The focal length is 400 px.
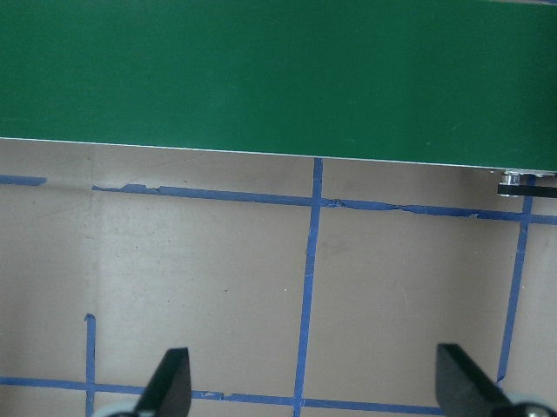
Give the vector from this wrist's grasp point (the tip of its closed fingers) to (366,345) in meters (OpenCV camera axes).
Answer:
(0.089, 0.102, 0.311)

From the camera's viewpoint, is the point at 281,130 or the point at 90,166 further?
the point at 90,166

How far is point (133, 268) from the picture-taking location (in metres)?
0.460

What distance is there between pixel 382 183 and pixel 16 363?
0.474 metres

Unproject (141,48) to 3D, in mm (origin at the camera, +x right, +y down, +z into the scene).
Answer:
(-125, -145, 365)

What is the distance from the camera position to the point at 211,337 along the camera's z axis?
470 millimetres

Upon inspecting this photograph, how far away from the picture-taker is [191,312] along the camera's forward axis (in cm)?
46.6

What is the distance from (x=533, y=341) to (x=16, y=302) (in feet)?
1.977

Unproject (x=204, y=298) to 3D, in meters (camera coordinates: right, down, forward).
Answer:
(-0.086, 0.103, 0.464)

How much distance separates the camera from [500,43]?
1.202ft

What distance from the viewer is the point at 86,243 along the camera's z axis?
457 millimetres

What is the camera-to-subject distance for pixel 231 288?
46.3 cm

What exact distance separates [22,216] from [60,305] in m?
0.110

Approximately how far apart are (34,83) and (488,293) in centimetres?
51.9

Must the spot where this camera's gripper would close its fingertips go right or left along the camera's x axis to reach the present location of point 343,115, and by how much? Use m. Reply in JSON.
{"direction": "right", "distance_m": 0.046}

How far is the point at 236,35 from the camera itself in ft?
1.195

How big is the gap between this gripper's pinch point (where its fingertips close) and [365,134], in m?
0.256

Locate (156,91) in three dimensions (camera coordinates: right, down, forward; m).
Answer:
(-0.113, -0.107, 0.368)

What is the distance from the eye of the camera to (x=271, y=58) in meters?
0.366

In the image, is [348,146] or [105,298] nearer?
[348,146]

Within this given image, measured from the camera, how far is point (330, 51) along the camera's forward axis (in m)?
0.366

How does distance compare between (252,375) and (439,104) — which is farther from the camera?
(252,375)

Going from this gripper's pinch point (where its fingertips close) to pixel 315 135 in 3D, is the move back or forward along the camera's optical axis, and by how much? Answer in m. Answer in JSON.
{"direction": "forward", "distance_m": 0.212}

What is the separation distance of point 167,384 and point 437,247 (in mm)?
399

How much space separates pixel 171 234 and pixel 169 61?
7.35 inches
